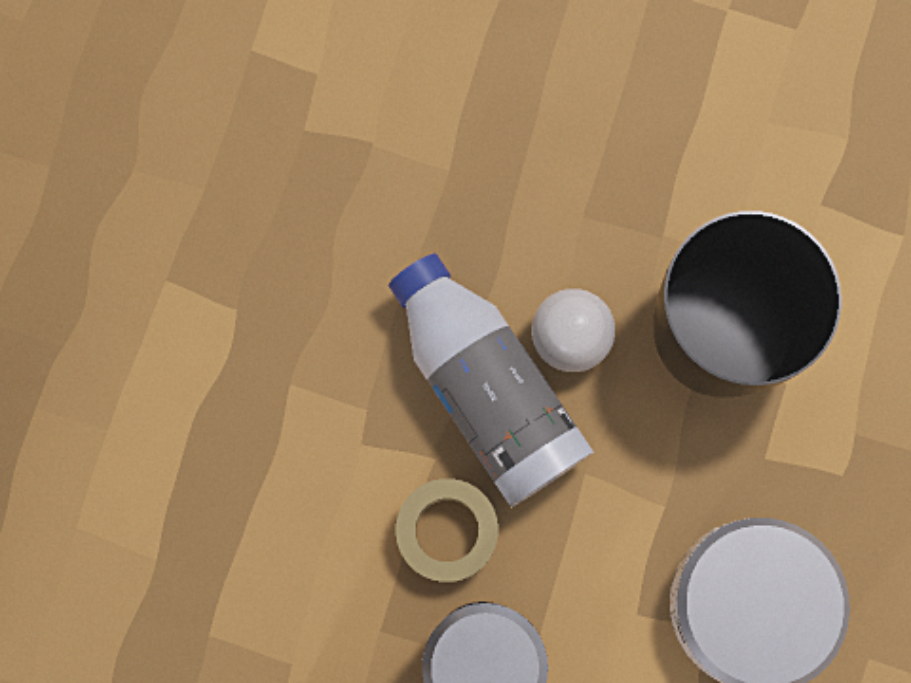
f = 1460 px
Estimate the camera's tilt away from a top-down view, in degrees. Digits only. 10
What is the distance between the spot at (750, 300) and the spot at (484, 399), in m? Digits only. 0.16
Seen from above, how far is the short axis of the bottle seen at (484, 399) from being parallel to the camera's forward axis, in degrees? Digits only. 57
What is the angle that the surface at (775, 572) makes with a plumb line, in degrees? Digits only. 90
